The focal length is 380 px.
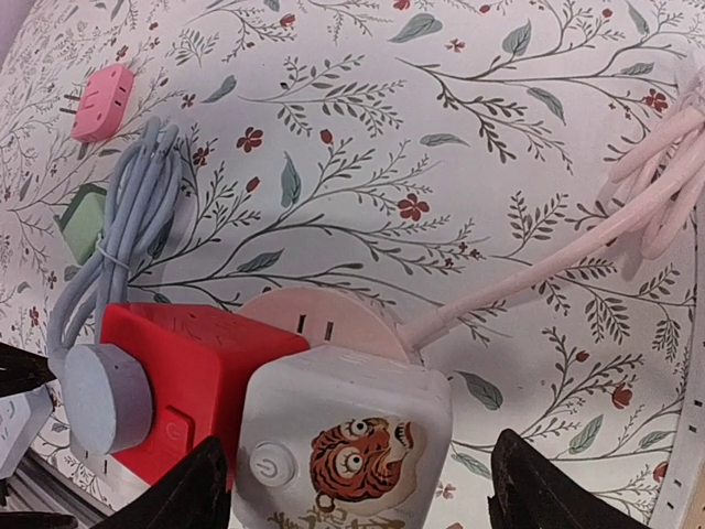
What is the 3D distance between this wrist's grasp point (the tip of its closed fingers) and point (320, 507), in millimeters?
18

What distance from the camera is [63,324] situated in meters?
0.127

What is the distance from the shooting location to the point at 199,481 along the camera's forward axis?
0.244ft

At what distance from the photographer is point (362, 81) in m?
0.197

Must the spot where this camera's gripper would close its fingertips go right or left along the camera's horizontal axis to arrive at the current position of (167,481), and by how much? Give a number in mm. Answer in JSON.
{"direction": "left", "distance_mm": 42}

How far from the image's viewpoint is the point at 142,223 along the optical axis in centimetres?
18.8

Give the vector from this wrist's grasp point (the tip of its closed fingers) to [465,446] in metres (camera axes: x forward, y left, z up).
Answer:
(0.067, -0.052, -0.036)

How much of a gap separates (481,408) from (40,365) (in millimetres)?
211

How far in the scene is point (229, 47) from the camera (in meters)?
0.226

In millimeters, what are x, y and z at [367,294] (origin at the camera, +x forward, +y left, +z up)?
(181, -7, -16)

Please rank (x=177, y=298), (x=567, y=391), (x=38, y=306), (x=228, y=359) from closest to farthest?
(x=228, y=359), (x=567, y=391), (x=177, y=298), (x=38, y=306)

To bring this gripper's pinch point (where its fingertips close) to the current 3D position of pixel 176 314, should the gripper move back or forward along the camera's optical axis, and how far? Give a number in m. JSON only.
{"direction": "forward", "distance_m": 0.030}

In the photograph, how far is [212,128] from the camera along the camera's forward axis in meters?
0.218

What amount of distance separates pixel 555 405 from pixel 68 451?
0.351 m

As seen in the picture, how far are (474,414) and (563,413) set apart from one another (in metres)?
0.045

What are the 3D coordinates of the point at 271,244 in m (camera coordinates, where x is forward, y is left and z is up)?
(0.197, 0.044, 0.010)

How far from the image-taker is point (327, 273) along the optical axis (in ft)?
0.615

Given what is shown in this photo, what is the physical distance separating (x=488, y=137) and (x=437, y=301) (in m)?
0.087

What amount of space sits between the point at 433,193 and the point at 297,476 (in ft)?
0.458

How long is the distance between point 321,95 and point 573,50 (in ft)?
0.503

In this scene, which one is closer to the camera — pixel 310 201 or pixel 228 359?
pixel 228 359

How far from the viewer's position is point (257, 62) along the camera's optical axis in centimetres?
21.7

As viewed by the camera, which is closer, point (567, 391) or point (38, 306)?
point (567, 391)

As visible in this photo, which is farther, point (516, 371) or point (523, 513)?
point (516, 371)

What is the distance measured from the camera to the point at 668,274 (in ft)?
0.477

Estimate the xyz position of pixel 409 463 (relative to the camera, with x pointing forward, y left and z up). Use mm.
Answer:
(83, -14, -49)

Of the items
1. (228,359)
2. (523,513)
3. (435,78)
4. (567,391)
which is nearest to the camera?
(523,513)
